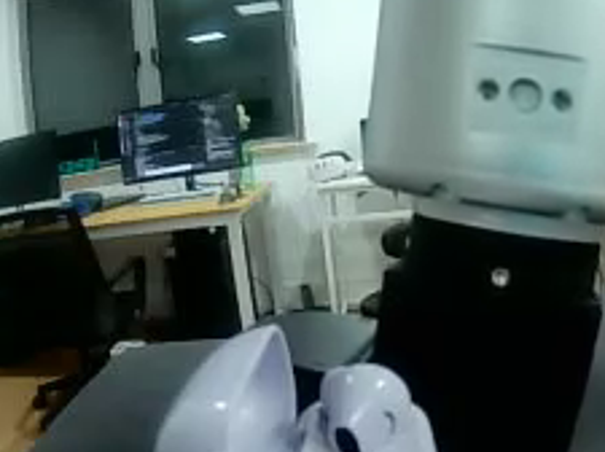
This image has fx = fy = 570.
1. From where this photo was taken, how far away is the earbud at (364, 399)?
It's roughly 9.3 centimeters from the lens.
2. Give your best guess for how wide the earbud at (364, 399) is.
I'd say 1.5 centimeters.
